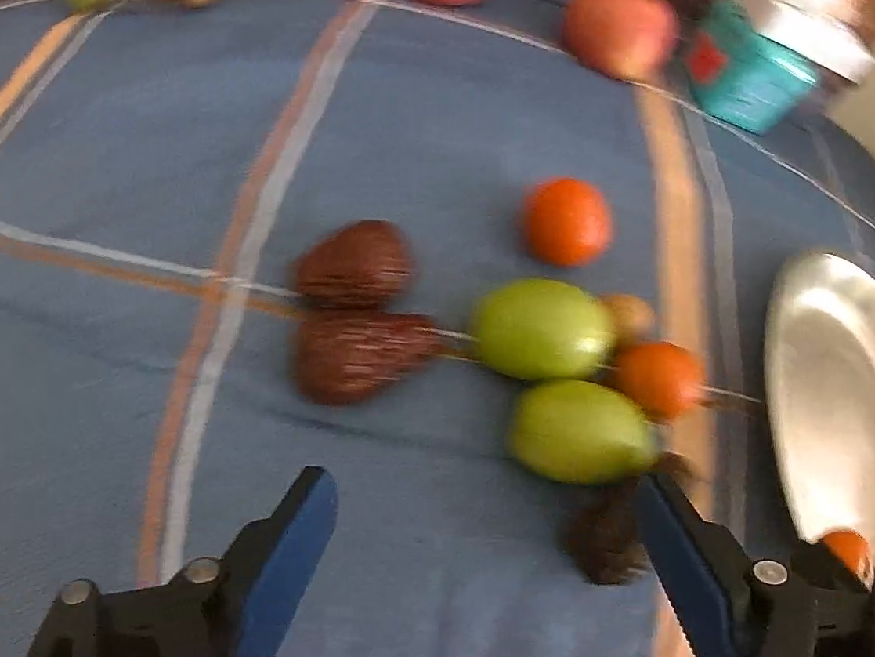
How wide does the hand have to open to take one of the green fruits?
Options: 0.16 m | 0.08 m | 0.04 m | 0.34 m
0.04 m
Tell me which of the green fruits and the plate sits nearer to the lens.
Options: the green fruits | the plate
the green fruits
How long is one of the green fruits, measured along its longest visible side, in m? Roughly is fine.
0.05 m.
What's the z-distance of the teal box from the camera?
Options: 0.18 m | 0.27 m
0.27 m
